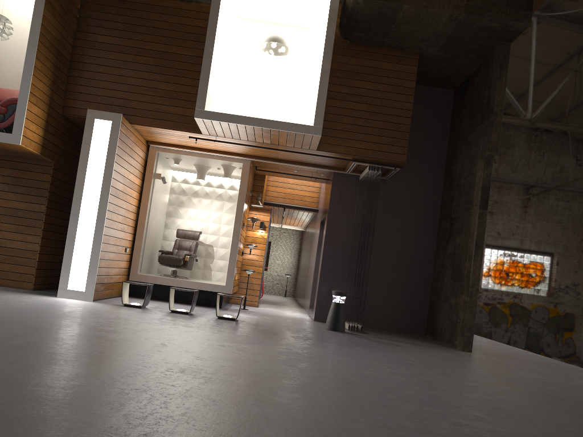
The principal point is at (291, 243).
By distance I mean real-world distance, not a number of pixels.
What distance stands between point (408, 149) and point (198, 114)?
15.0 feet

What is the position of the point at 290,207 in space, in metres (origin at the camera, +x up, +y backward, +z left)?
(0.92, -12.84, 0.02)

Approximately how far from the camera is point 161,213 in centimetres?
1111

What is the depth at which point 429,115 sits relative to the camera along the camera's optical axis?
10368mm

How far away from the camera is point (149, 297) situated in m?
8.26

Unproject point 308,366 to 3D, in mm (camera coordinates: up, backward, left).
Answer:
(-1183, -4847, -161)

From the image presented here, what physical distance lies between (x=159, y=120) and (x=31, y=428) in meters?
7.19

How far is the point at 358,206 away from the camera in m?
9.72

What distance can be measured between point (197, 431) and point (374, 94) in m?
7.54

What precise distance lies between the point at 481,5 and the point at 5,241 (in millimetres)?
8525

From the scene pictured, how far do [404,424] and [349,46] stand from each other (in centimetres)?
738

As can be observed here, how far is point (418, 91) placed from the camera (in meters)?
10.4

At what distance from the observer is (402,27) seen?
26.9 feet

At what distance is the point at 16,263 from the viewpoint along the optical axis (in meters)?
8.53

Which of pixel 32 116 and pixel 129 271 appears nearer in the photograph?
pixel 32 116

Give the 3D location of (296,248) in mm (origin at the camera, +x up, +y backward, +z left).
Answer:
(-204, -19560, -188)

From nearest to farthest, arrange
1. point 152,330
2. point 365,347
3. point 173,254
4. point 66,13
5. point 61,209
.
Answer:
point 152,330 → point 365,347 → point 66,13 → point 61,209 → point 173,254

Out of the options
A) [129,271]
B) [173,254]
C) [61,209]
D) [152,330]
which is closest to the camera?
[152,330]

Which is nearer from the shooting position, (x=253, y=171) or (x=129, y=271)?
(x=129, y=271)

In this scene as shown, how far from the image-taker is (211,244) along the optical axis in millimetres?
11582

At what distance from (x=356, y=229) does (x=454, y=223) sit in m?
1.80

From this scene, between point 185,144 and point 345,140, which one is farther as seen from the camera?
point 185,144

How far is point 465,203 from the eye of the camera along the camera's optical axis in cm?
890
